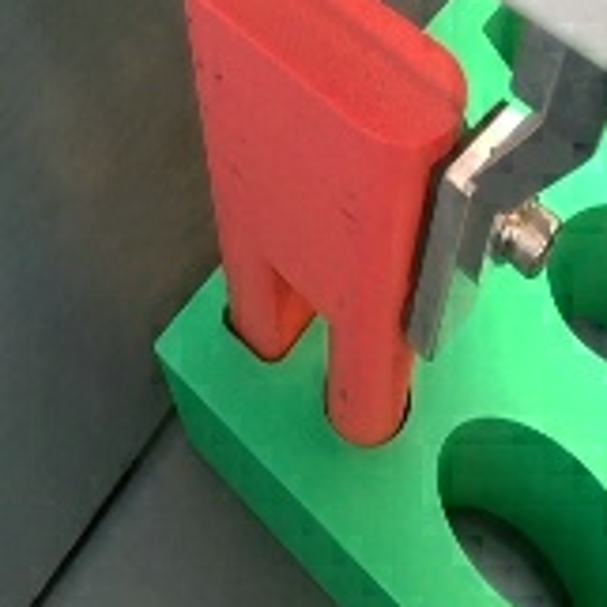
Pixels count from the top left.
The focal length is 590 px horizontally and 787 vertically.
**Question:** depth of point <590, 273>
**Answer:** About 8.9 inches.

**Question:** point <446, 424> further from lens than point <356, 314>
Yes or no?
**Answer:** Yes.

**Question:** Please report the distance between the lens and point <311, 571>.
**Answer:** Looks like 7.7 inches.

**Question:** Does the camera see point <13, 43> from a shorter distance than point <397, 126>? Yes or no?
**Answer:** No.

**Question:** Under 20 inches from the camera, point <250, 567>? Yes or no?
**Answer:** Yes.

**Question:** How far is point <250, 567> from point <397, 126>?
**Answer:** Somewhere around 5.5 inches.

